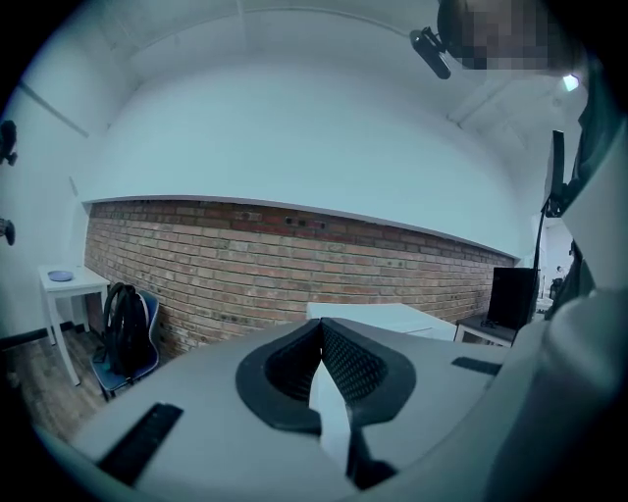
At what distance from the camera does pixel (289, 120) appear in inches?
28.3 inches
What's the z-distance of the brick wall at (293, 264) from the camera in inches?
31.9 inches
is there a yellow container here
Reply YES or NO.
NO
